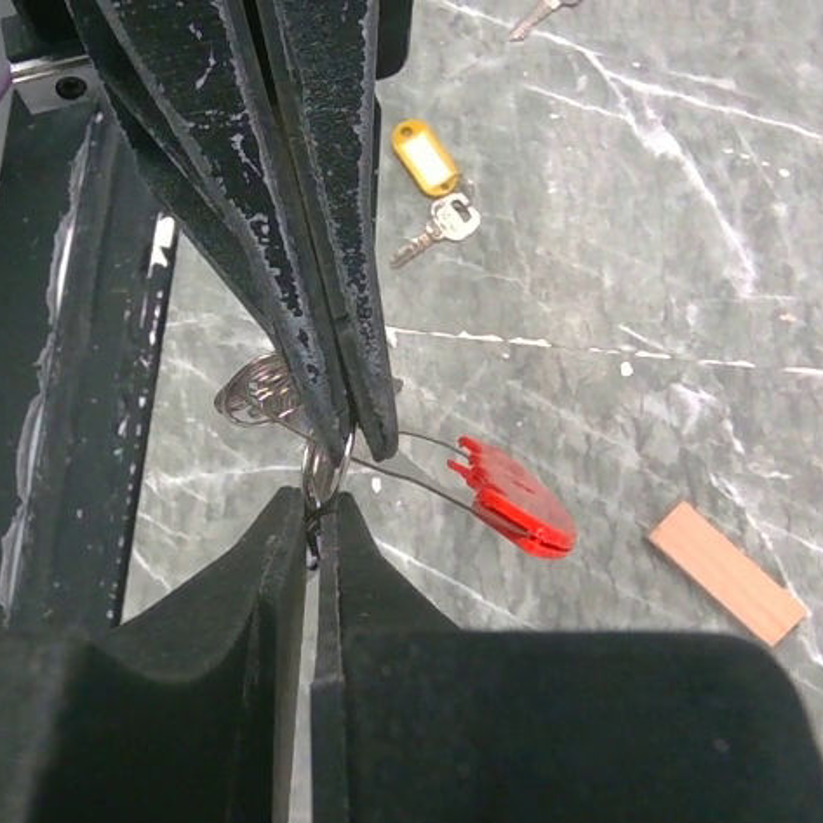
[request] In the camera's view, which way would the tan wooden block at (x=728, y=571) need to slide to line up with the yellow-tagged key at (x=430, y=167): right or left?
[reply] left
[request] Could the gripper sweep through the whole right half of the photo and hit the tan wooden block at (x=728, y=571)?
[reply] yes
